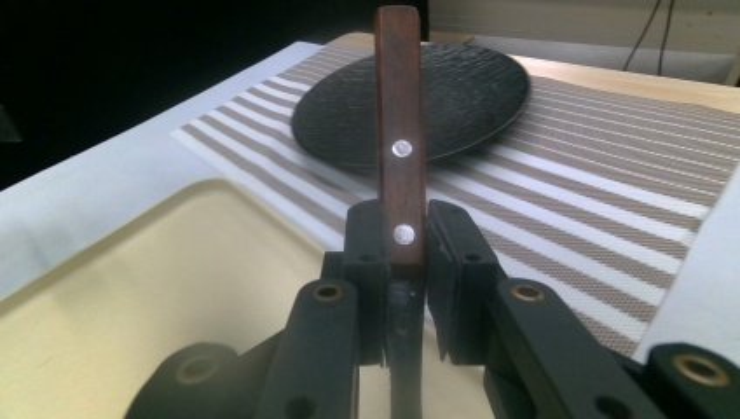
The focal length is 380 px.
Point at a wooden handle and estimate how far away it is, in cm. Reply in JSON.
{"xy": [402, 156], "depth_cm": 9.2}
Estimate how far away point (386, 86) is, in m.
0.10
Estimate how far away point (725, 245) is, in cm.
19.2
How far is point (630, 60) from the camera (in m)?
1.20
